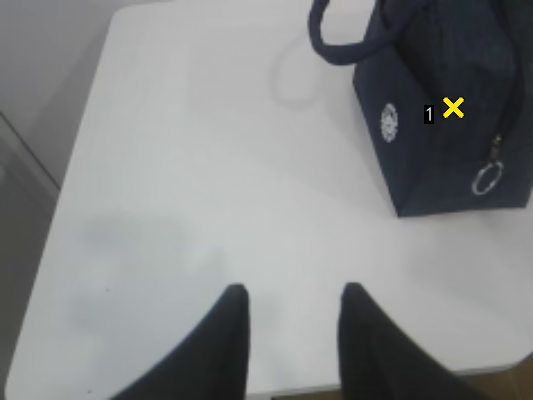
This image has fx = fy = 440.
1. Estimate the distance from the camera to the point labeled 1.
309 mm.
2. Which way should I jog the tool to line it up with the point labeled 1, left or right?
Right.
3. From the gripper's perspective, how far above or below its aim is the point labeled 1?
25 mm up.
